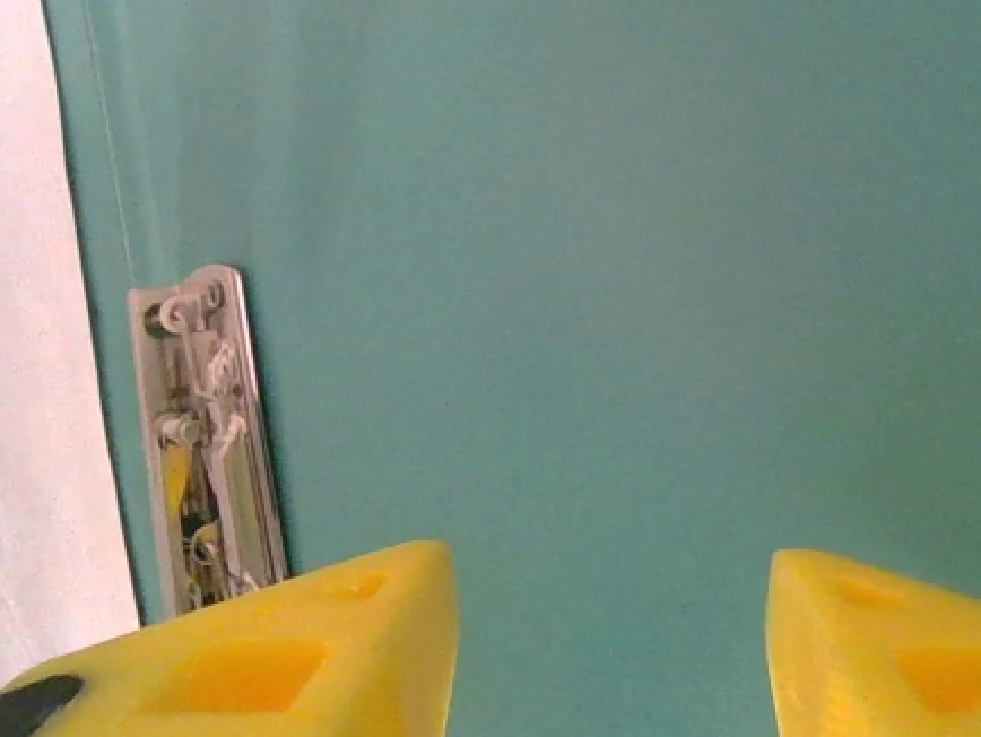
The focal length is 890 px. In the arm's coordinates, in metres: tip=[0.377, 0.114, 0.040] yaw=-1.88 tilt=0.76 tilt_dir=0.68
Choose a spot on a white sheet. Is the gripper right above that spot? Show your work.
White sheet: at (7, 573)
Where the gripper would land: (741, 522)
Offset right in the picture: about -0.267 m
Offset up in the picture: about -0.077 m
Picture right, in the arm's axes = (cos(yaw), sin(yaw)) = (cos(-1.88), sin(-1.88)) = (-0.304, -0.953)
Picture up, in the arm's axes = (-sin(yaw), cos(yaw)) = (0.953, -0.304)
Move = offset right * picture right + offset up * picture up = -0.267 * (-0.304, -0.953) + (-0.077) * (0.953, -0.304) = (0.008, 0.278) m
Goal = tip + move = (0.377, 0.114) + (0.008, 0.278) = (0.385, 0.392) m
Length of the move = sqrt(0.008^2 + 0.278^2) = 0.278 m
Lined up (within 0.02 m)? 0.278 >= 0.02, so no
